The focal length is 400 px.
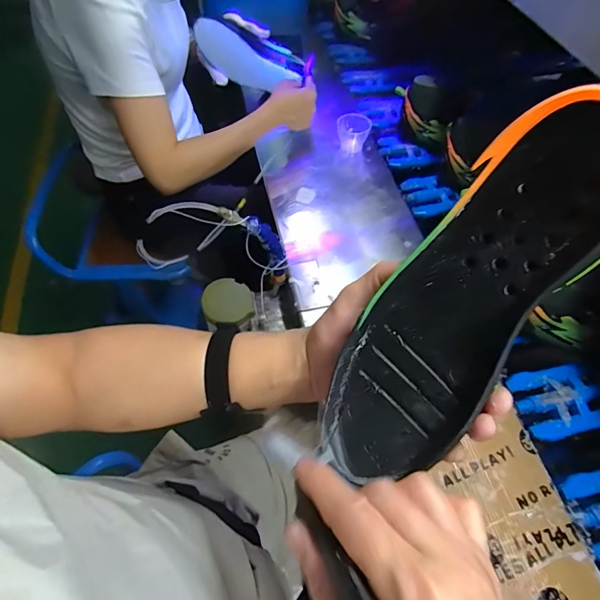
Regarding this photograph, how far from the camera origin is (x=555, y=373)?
601mm

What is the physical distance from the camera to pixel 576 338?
1.916 feet

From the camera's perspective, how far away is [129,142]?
2.209ft

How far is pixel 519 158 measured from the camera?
0.818 feet

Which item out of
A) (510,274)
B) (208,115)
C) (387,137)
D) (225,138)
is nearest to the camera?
(510,274)

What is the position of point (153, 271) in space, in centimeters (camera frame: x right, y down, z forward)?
(-34.5, -6.6, 95.1)

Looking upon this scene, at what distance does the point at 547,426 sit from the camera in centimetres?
55.8

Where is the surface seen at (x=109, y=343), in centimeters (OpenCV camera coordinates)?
(-16.6, 3.7, 35.1)

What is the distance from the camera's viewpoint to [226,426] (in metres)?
0.659

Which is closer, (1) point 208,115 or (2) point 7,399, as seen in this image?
(2) point 7,399

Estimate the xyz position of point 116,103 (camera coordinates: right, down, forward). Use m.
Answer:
(-0.278, -0.299, 0.613)

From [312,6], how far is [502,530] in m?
1.358

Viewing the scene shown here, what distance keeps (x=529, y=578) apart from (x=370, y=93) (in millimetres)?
1028

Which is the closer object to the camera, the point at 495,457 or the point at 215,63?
the point at 495,457

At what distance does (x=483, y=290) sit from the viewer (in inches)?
10.13

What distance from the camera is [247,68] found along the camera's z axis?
0.852 m

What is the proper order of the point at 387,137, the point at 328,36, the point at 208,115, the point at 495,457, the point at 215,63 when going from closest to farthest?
the point at 495,457
the point at 215,63
the point at 387,137
the point at 208,115
the point at 328,36

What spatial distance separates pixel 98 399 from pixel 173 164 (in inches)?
18.50

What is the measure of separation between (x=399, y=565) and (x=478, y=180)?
22.0 centimetres

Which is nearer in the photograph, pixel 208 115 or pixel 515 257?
pixel 515 257

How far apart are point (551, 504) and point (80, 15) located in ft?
2.777

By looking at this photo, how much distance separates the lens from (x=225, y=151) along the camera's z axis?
0.709 meters

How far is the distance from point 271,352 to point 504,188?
0.694 ft
